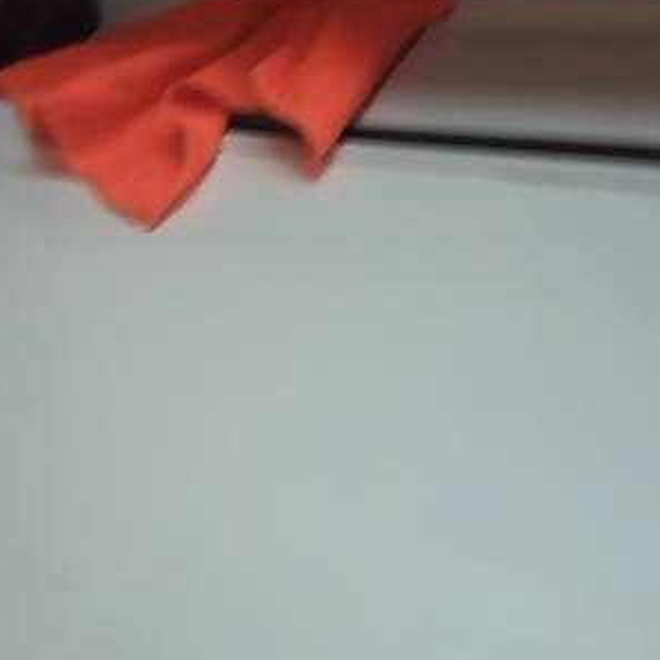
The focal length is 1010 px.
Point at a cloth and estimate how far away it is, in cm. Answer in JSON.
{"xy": [132, 105], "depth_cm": 55.4}
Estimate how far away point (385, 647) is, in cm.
31.9
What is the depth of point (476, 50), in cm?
52.2
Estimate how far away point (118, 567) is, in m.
0.371
